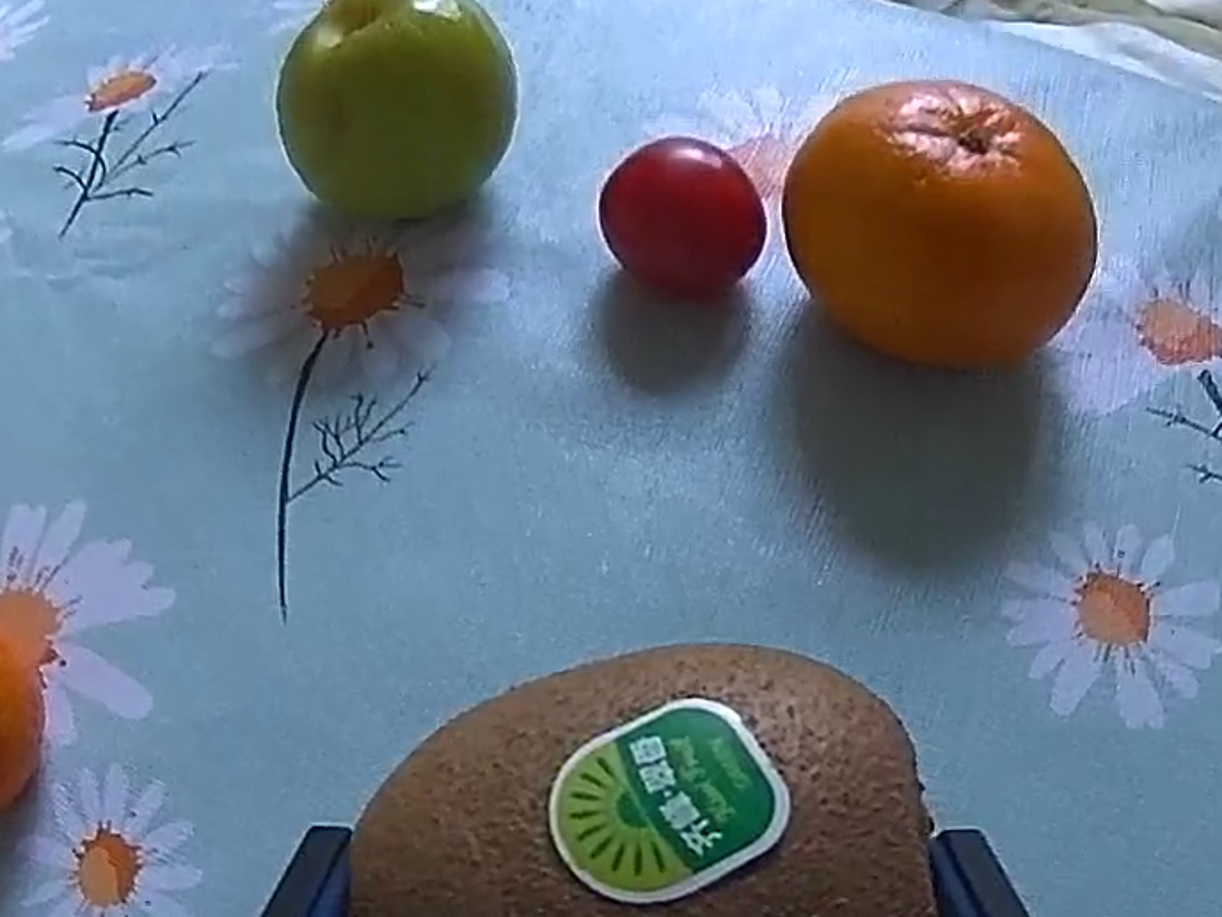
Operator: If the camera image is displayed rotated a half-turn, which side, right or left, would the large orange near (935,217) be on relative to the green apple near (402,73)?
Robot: Left
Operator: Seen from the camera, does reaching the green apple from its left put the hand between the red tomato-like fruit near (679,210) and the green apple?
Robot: No
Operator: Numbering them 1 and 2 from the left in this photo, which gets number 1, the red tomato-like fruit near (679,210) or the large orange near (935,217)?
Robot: The red tomato-like fruit
